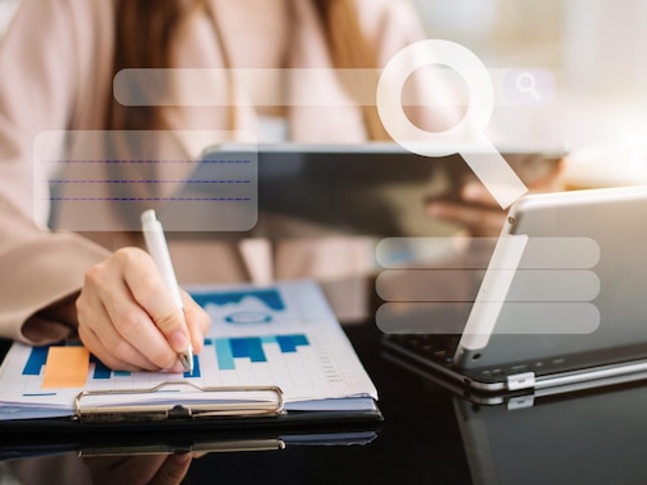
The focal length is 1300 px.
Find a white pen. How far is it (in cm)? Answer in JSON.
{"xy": [163, 267], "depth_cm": 78.1}
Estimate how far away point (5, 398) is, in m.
0.718
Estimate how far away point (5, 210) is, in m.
1.009
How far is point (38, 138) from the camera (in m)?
1.127
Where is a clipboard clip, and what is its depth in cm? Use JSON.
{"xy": [175, 406], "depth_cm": 71.3}
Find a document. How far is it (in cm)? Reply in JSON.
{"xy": [216, 376], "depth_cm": 75.8}
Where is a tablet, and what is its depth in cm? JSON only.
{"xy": [360, 183], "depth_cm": 94.1}
